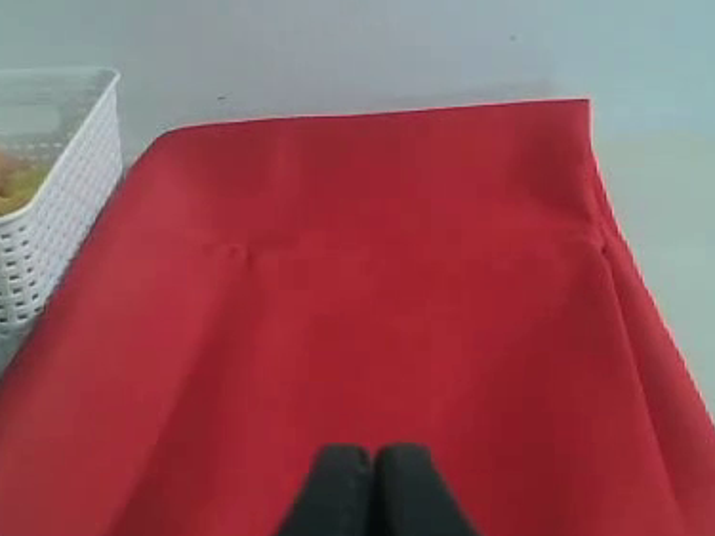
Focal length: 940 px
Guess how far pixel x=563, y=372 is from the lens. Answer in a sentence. I'd estimate 0.427 m.
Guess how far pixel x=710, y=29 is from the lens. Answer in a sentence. I'd estimate 0.648 m.
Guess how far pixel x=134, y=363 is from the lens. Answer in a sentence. I'd estimate 0.442 m.
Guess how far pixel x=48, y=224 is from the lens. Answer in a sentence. I'd estimate 0.467 m.
